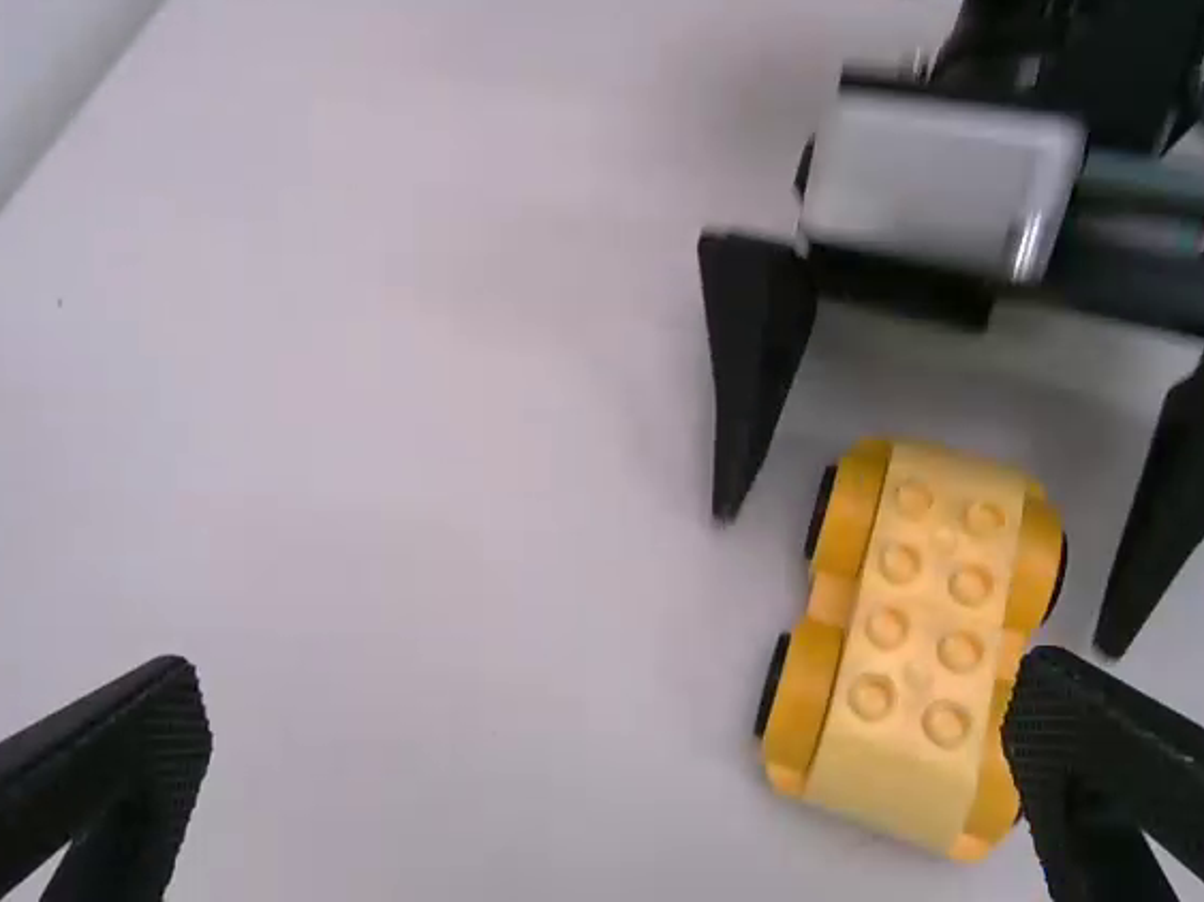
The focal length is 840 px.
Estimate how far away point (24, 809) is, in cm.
6.6
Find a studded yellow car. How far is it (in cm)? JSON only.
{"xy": [918, 642], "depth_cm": 18.4}
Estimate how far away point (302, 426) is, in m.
0.279
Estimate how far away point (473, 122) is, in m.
0.333
